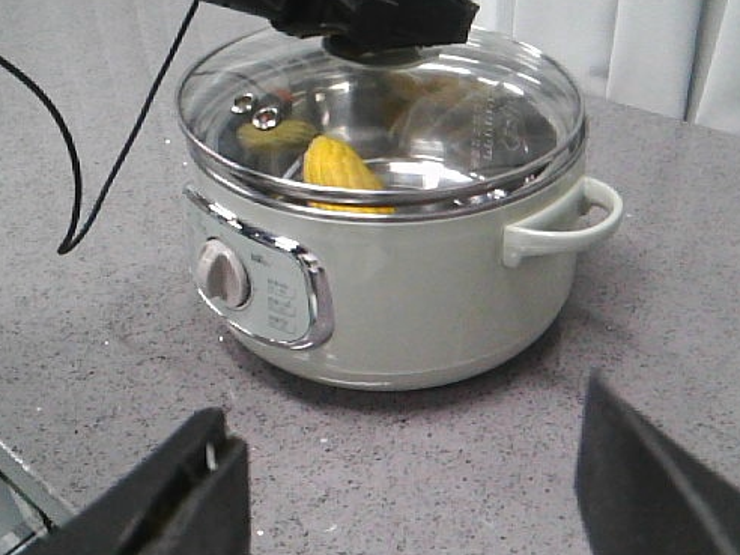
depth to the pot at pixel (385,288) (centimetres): 37
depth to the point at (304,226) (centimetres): 36
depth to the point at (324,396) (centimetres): 44
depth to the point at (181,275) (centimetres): 54
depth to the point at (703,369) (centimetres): 45
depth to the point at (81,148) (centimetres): 70
